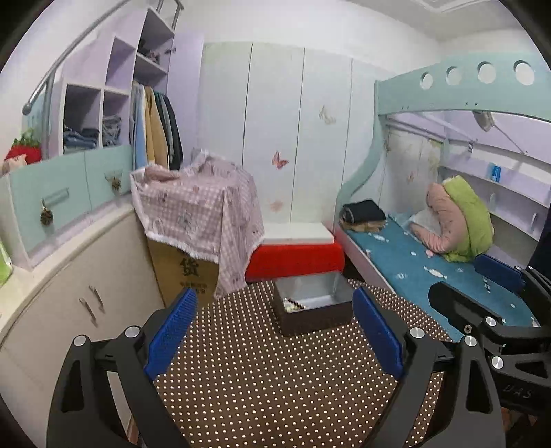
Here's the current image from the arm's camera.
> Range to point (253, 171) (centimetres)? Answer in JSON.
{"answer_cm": 158.4}
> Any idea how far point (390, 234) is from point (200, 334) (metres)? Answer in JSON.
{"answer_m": 1.560}
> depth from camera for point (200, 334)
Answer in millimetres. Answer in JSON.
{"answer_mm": 348}
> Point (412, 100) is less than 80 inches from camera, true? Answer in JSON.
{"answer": true}
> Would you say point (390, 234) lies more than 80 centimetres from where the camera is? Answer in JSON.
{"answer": true}
